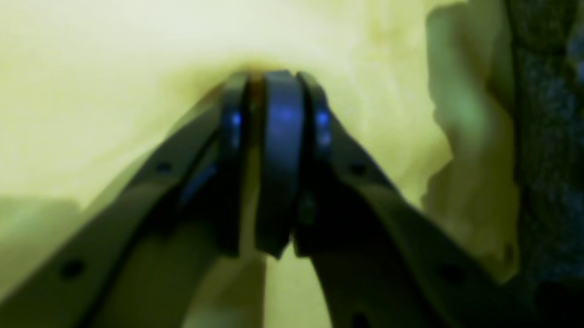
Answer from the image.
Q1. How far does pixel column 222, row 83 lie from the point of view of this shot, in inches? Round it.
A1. That's 5 in.

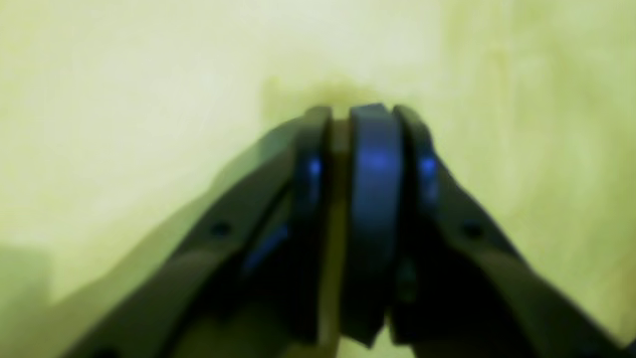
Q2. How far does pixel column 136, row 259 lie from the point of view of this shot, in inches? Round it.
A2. That's 4 in.

